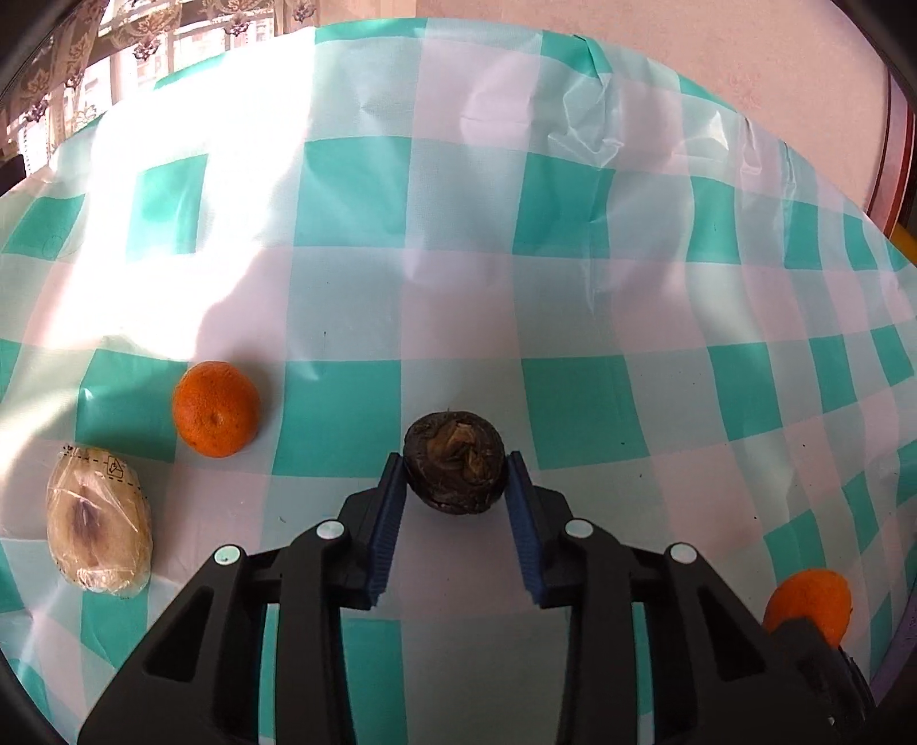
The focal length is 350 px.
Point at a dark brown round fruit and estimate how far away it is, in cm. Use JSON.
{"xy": [454, 462], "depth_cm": 10.8}
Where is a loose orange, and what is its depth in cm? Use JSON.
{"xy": [216, 408], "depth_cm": 11.5}
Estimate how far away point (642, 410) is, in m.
0.155
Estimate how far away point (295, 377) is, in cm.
15.3
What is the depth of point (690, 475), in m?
0.135
